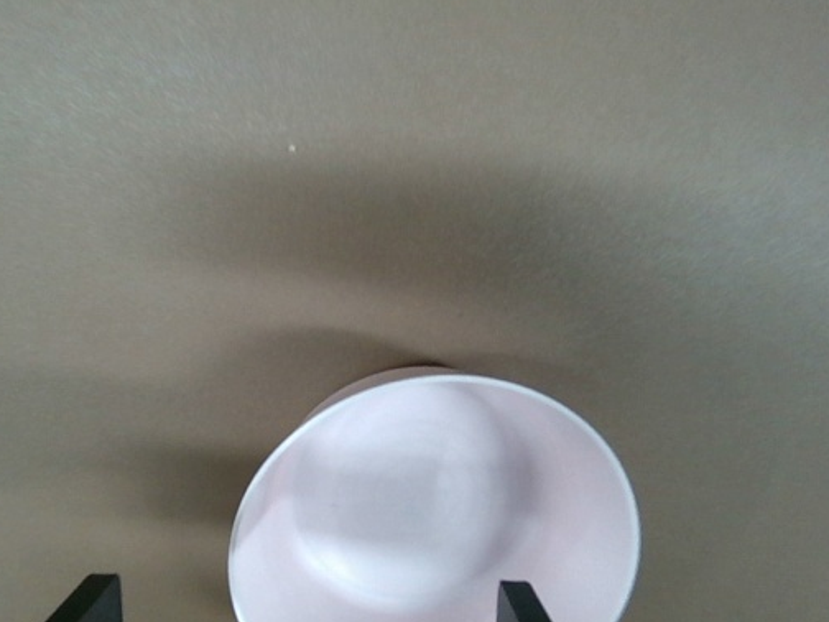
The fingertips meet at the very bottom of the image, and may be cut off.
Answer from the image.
The off-center distance of the white bowl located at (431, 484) from the gripper centerline is 38 millimeters to the right.
Along the tool axis, the white bowl sits beyond the tool tip by 58 millimeters.
